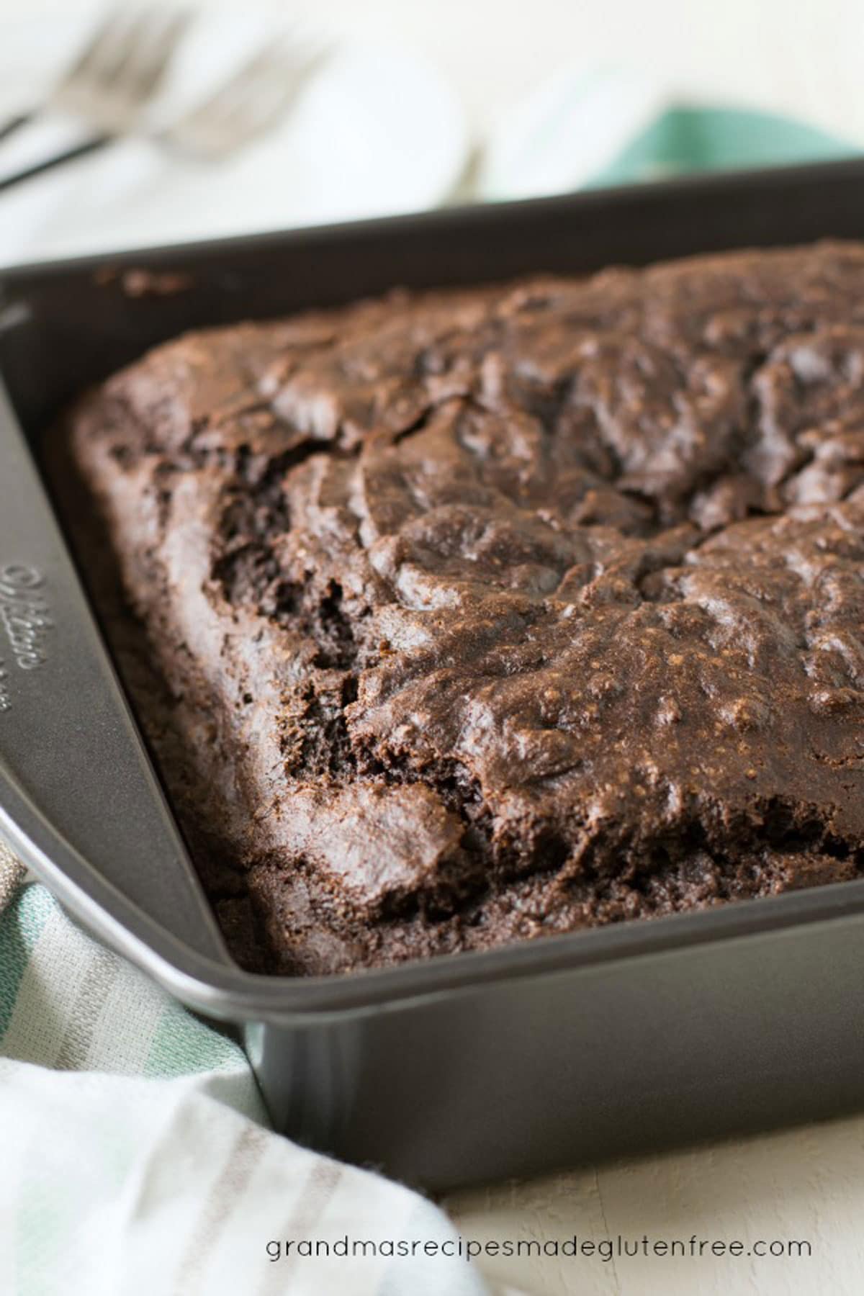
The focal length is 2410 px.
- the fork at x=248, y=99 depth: 0.855 m
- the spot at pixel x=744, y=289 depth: 0.694 m
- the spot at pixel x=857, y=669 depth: 0.587 m
